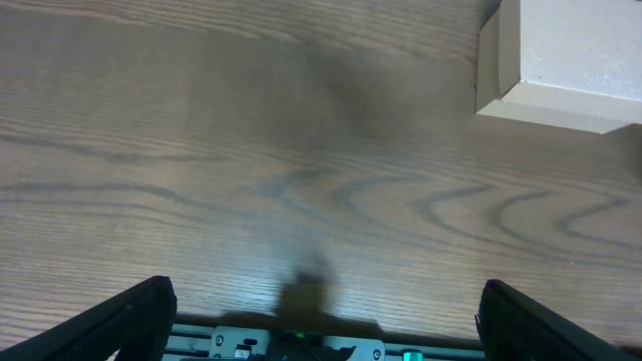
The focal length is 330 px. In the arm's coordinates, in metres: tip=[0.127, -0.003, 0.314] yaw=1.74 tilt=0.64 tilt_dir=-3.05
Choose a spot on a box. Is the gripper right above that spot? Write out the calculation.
Box: pixel (560, 63)
Going straight down, the gripper lands at: (307, 254)
Error right in the image ~ 0.279 m
Error up in the image ~ 0.214 m
Image right, in the arm's axes = (cos(yaw), sin(yaw)) = (cos(1.74), sin(1.74)) = (-0.168, 0.986)
Image up, in the arm's axes = (-sin(yaw), cos(yaw)) = (-0.986, -0.168)
Move = error right * image right + error up * image up = 0.279 * (-0.168, 0.986) + 0.214 * (-0.986, -0.168) = (-0.258, 0.239) m
New position = tip + move = (0.127, -0.003) + (-0.258, 0.239) = (-0.131, 0.236) m
Length of the move = sqrt((-0.258)**2 + 0.239**2) = 0.352 m
Lined up (within 0.02 m)? 0.352 >= 0.02, so no
